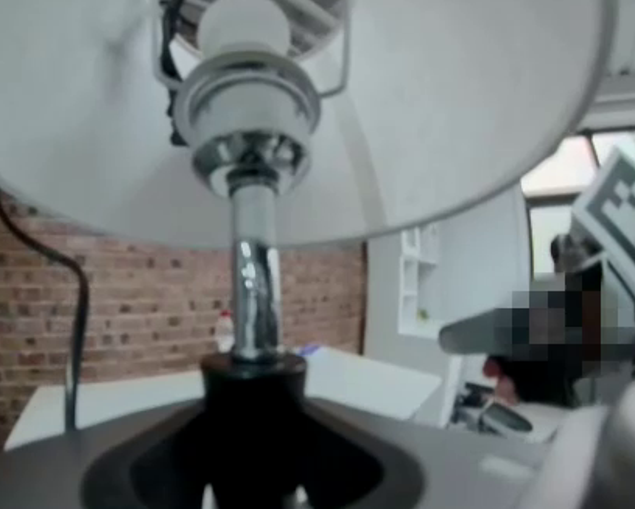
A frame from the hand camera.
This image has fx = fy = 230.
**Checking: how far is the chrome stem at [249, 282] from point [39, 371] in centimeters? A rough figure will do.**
101 cm.

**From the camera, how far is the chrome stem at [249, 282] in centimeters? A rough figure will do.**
8 cm.

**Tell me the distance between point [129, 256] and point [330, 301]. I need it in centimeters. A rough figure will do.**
117 cm.

